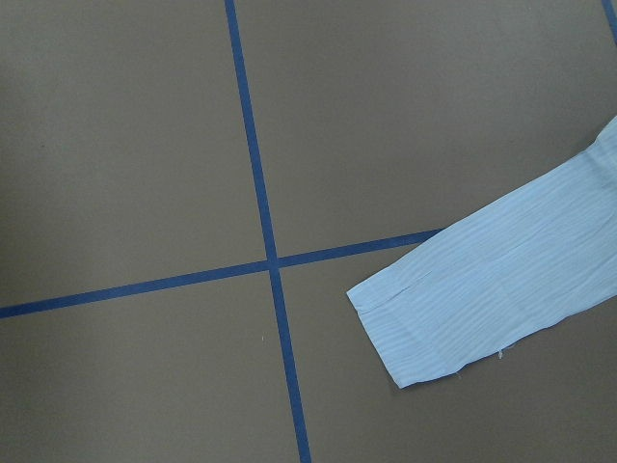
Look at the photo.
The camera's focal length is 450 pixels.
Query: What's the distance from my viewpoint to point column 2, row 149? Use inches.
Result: Depth: 17.6 inches.
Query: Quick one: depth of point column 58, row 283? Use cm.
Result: Estimated at 42.5 centimetres.
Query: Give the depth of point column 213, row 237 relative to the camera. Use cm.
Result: That's 43.2 centimetres.
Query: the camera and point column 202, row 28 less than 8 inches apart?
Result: No.
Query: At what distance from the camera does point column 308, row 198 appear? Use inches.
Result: The camera is 17.3 inches from point column 308, row 198.
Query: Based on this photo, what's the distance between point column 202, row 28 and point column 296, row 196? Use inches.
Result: Roughly 8.1 inches in a straight line.
